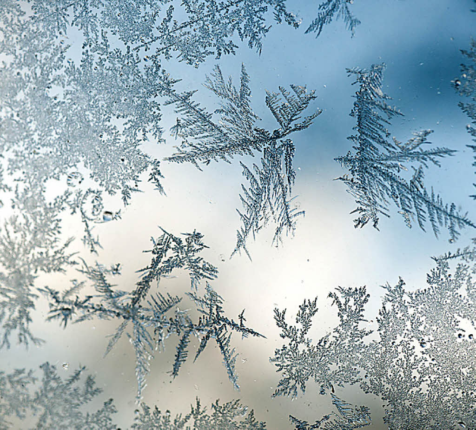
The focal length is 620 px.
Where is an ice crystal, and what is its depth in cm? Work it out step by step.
Pixel: (156, 307)
Endpoints: (40, 290), (261, 335)
Apparent size = √((261 - 40)² + (335 - 290)²) = 226 px
True size ≈ 3.0 cm
Distance from the camera = focal length × true size / apparent size = 620 × 3.0 / 226 = 8.2 cm
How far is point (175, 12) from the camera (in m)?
0.086
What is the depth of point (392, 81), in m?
0.084
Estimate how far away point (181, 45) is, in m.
0.085
